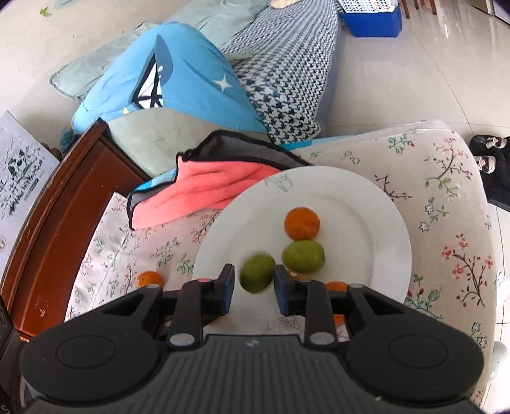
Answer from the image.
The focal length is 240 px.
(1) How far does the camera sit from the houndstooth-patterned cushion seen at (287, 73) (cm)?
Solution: 46.1 centimeters
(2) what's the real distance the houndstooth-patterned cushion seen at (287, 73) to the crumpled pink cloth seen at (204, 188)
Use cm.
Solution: 34.9 centimeters
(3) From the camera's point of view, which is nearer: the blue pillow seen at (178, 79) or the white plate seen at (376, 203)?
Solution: the white plate
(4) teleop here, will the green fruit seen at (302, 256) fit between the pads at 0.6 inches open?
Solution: nope
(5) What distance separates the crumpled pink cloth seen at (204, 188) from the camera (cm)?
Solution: 31.2 centimeters
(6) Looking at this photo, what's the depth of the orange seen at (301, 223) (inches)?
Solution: 7.7 inches
